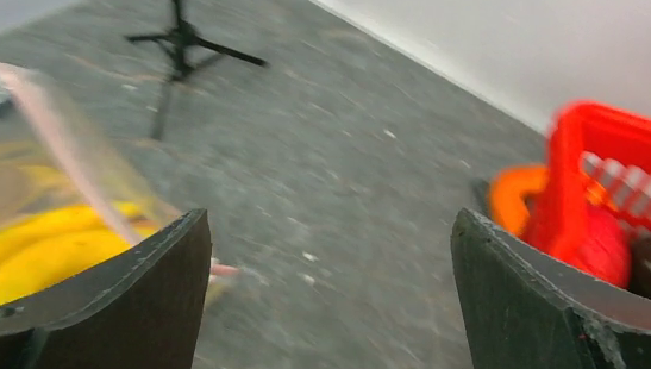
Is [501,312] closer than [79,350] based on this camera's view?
No

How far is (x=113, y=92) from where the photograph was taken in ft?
2.03

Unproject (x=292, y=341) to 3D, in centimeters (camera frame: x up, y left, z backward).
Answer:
(-13.7, 2.9, -46.0)

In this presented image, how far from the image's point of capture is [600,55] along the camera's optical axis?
1.950 feet

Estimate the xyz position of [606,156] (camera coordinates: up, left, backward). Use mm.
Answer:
(19, -192, -346)

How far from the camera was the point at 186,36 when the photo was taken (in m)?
0.59

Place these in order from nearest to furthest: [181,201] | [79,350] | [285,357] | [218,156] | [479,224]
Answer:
[79,350]
[479,224]
[285,357]
[181,201]
[218,156]

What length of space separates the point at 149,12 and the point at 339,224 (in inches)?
16.98

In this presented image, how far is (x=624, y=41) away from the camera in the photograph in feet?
1.87

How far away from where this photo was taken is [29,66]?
630 mm

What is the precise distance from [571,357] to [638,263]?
33.8 centimetres

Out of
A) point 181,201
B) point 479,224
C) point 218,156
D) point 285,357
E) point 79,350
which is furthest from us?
point 218,156

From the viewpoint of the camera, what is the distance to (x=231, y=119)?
24.25 inches

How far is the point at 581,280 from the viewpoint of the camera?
0.302ft

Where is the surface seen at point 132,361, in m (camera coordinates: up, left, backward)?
(-0.031, 0.034, -0.093)

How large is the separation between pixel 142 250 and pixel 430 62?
67.8 cm

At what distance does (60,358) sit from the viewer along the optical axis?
0.07 meters

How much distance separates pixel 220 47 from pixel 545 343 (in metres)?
0.61

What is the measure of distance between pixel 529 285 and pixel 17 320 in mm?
81

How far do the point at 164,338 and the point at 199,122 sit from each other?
0.52 metres

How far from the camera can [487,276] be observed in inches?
4.52

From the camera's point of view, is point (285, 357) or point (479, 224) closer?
point (479, 224)

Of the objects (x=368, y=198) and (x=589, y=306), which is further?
(x=368, y=198)
